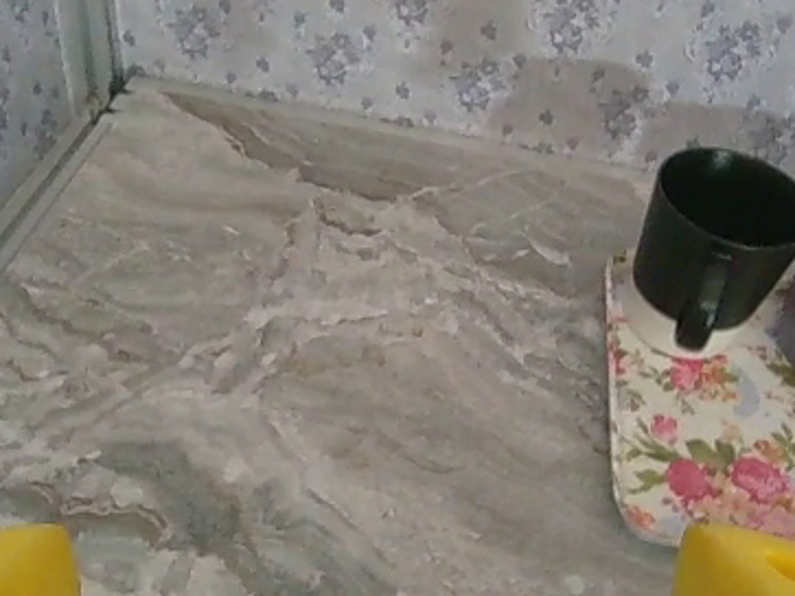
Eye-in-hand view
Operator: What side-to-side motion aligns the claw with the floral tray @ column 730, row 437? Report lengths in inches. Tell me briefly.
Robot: About 7.9 inches right, I think.
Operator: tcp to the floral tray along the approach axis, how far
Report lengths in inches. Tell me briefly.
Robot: 12.7 inches in the pointing direction.
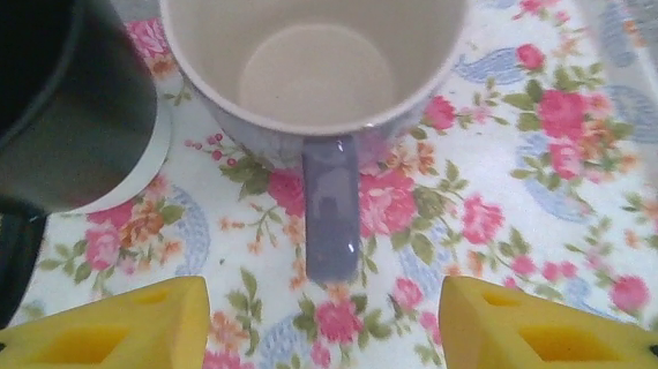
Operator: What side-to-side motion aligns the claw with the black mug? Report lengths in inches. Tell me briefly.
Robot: About 2.4 inches left, I think.
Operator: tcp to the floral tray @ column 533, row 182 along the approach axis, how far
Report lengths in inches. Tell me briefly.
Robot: 3.9 inches in the pointing direction.
